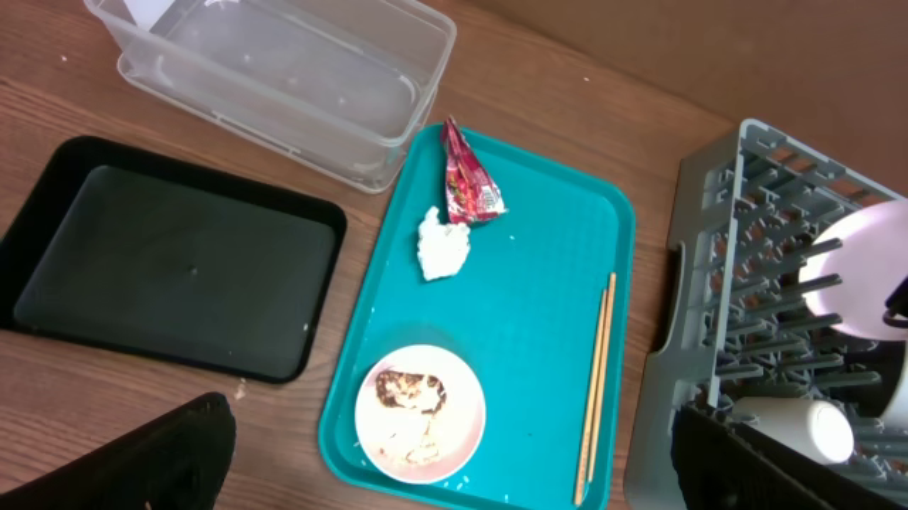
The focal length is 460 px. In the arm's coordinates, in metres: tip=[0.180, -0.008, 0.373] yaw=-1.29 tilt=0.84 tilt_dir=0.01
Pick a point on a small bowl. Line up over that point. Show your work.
Small bowl: at (430, 360)
Where the gripper would land: (339, 419)
Gap right in the picture ≈ 0.084 m
Gap up in the picture ≈ 0.058 m
Picture right, in the arm's axes = (cos(yaw), sin(yaw)) = (cos(-1.29), sin(-1.29)) = (0.277, -0.961)
Picture up, in the arm's axes = (-sin(yaw), cos(yaw)) = (0.961, 0.277)
Move = gap right × picture right + gap up × picture up = 0.084 × (0.277, -0.961) + 0.058 × (0.961, 0.277) = (0.079, -0.065) m
New position = tip + move = (0.180, -0.008) + (0.079, -0.065) = (0.259, -0.073) m
Length of the move = √(0.079² + (-0.065)²) = 0.102 m
Lined up to begin with (within 0.02 m)? 0.102 ≥ 0.02, so no
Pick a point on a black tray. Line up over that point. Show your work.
Black tray: at (168, 257)
Where the gripper would land: (339, 419)
Gap right in the picture ≈ -0.177 m
Gap up in the picture ≈ 0.147 m
Picture right, in the arm's axes = (cos(yaw), sin(yaw)) = (cos(-1.29), sin(-1.29)) = (0.277, -0.961)
Picture up, in the arm's axes = (-sin(yaw), cos(yaw)) = (0.961, 0.277)
Move = gap right × picture right + gap up × picture up = -0.177 × (0.277, -0.961) + 0.147 × (0.961, 0.277) = (0.092, 0.211) m
New position = tip + move = (0.180, -0.008) + (0.092, 0.211) = (0.272, 0.203) m
Length of the move = √(0.092² + 0.211²) = 0.230 m
Lined up to begin with (within 0.02 m)? 0.230 ≥ 0.02, so no
